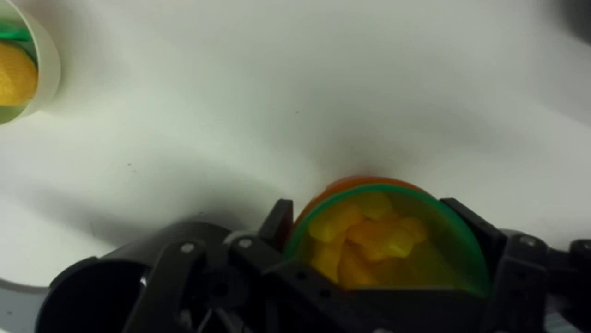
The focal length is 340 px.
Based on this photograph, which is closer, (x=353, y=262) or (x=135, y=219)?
(x=353, y=262)

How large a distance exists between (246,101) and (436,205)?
0.435 feet

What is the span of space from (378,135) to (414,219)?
2.82 inches

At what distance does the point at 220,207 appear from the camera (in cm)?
23.6

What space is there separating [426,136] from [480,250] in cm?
11.4

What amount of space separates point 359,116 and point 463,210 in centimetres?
9.0

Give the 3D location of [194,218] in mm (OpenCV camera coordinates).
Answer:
(-73, 36, 240)

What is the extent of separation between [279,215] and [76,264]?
0.350ft

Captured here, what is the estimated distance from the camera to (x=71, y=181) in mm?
250

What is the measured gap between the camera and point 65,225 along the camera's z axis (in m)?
0.26

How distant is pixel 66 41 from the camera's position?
23.0 cm

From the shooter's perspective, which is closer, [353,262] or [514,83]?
[353,262]

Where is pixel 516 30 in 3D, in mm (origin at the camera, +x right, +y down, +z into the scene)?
(122, -76, 189)

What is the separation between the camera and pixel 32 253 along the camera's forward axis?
26.8cm

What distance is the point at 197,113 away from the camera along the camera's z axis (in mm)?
226

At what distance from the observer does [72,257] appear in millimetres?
263

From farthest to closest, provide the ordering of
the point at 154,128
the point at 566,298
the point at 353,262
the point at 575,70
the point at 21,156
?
the point at 21,156
the point at 154,128
the point at 575,70
the point at 353,262
the point at 566,298

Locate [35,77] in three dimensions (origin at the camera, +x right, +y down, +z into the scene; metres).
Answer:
(-0.156, -0.054, 0.203)

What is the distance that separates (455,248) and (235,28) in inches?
6.87

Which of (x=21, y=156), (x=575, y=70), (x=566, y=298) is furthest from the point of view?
(x=21, y=156)

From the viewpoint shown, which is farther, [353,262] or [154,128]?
[154,128]

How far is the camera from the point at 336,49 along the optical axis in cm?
20.5

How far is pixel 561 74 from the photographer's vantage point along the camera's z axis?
0.620 ft
